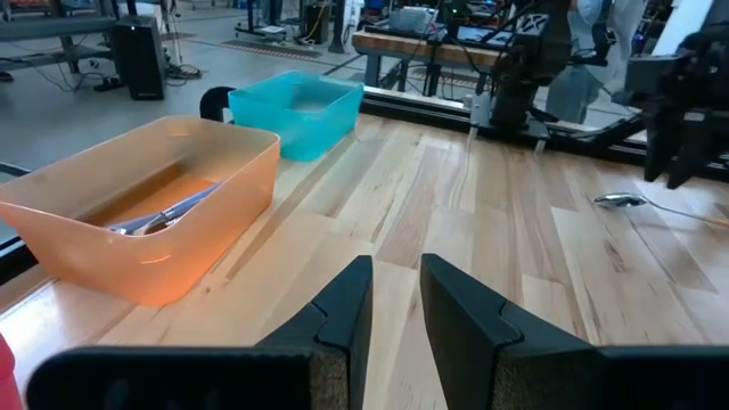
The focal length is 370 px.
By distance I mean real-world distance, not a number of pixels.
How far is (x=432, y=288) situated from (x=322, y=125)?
0.397m

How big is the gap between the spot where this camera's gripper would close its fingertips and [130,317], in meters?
0.221

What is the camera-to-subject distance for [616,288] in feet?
1.048

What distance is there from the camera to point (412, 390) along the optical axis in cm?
22.1

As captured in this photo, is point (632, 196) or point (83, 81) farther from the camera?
point (83, 81)

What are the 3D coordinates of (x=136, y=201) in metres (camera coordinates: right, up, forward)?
(-0.219, 0.007, 0.347)

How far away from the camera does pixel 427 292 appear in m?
0.095

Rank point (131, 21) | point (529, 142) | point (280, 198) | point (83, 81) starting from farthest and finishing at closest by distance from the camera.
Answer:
point (83, 81), point (131, 21), point (529, 142), point (280, 198)

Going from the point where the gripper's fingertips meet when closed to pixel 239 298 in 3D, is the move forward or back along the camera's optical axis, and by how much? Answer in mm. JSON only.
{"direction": "forward", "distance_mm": 157}

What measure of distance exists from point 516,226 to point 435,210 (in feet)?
0.283

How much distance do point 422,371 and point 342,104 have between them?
1.210 feet

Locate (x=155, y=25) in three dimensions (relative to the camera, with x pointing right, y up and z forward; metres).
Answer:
(-1.716, 1.486, 2.965)

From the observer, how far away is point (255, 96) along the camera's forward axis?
50.8cm

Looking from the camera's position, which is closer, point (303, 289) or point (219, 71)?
point (303, 289)

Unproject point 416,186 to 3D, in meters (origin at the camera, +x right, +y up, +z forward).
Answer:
(0.059, 0.027, 0.443)

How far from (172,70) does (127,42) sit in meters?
0.662

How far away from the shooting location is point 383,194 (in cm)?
41.8

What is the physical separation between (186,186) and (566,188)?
1.510 ft

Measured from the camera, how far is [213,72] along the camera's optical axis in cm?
370.4

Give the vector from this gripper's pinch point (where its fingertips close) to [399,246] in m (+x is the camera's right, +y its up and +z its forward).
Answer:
(0.020, -0.016, 0.231)

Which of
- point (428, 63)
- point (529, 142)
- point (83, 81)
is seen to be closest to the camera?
point (529, 142)

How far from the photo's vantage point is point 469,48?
148.3 centimetres

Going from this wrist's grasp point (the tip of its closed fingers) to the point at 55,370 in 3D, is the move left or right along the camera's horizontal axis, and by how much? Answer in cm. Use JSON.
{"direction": "left", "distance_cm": 3.9}

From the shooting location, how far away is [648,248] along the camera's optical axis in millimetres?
379

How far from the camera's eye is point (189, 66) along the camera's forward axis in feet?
12.349

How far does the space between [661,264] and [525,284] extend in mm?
160
